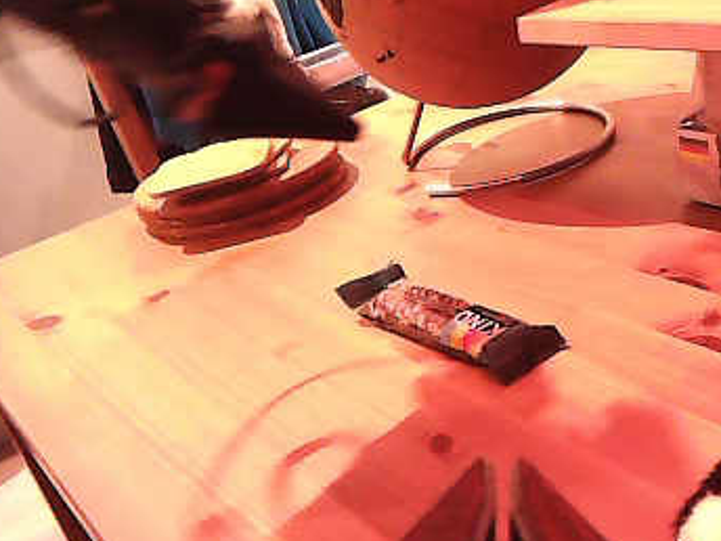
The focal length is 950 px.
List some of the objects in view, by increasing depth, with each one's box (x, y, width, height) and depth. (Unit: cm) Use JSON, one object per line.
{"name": "round wooden coaster", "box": [134, 153, 153, 65], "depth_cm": 79.9}
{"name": "round wooden coaster", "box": [138, 143, 206, 86], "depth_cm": 84.1}

